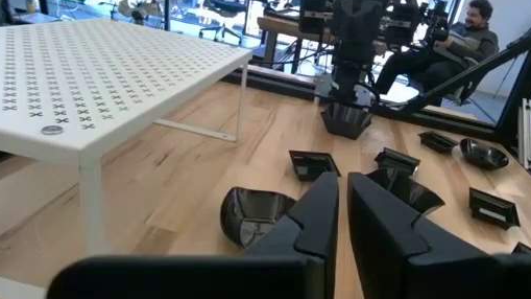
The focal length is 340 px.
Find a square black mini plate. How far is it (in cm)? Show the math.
Location: (312, 163)
Endpoints: (293, 165), (336, 165)
Size in pixels = 336 - 293 = 43 px
Real size: about 6.1 cm
Distance = focal length * real size / size in pixels = 340 * 6.1 / 43 = 48.2 cm
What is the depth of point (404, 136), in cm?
66.6
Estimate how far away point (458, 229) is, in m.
0.412
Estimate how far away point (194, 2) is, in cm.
371.7
